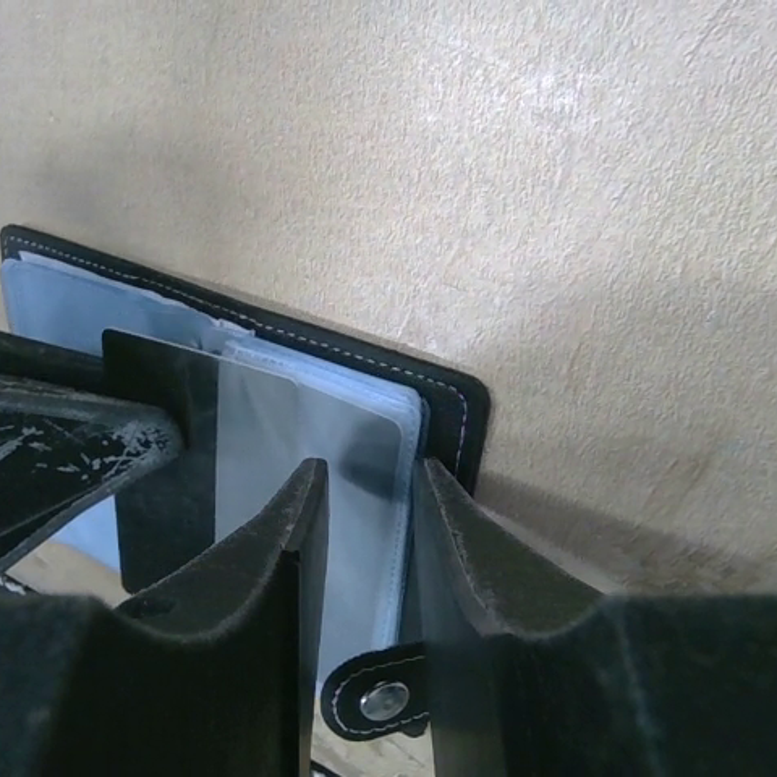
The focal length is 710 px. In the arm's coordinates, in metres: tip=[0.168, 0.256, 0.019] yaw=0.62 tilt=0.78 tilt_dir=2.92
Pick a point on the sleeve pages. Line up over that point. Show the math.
Sleeve pages: pixel (358, 413)
Going straight down, the gripper lands at: (379, 465)
Offset right in the image ~ -0.004 m
Offset up in the image ~ 0.012 m
Image right, in the arm's axes = (cos(yaw), sin(yaw)) = (cos(0.62), sin(0.62)) = (0.814, 0.581)
Image up, in the arm's axes = (-sin(yaw), cos(yaw)) = (-0.581, 0.814)
Move = offset right * image right + offset up * image up = -0.004 * (0.814, 0.581) + 0.012 * (-0.581, 0.814) = (-0.010, 0.007) m
Target = tip + move = (0.168, 0.256) + (-0.010, 0.007) = (0.158, 0.263) m
Distance to move = sqrt((-0.010)**2 + 0.007**2) = 0.012 m
Lined up to begin with (within 0.02 m)? 0.012 < 0.02, so yes
